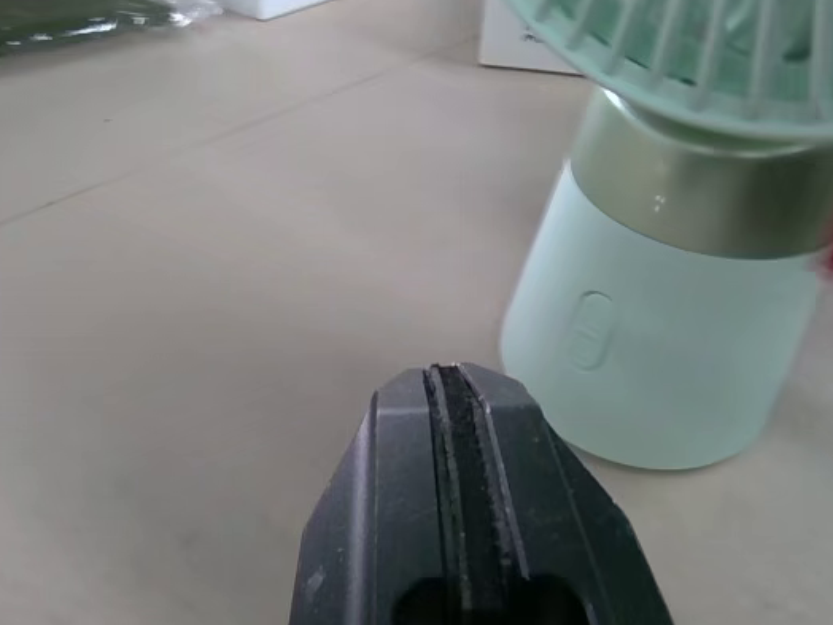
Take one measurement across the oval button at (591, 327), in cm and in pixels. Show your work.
True span ~ 2.1 cm
Opposite edges: (580, 369), (601, 292)
Span in pixels = sqrt((601 - 580)**2 + (369 - 292)**2) = 80 px
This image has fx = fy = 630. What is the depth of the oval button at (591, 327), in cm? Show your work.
Depth = focal length * true span / span in pixels = 630 * 2.1 / 80 = 16.5 cm
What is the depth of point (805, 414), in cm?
17.8
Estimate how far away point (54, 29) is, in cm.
32.7
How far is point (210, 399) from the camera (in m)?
0.173
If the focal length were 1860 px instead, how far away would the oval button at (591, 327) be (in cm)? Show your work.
Depth = focal length * true span / span in pixels = 1860 * 2.1 / 80 = 48.8 cm
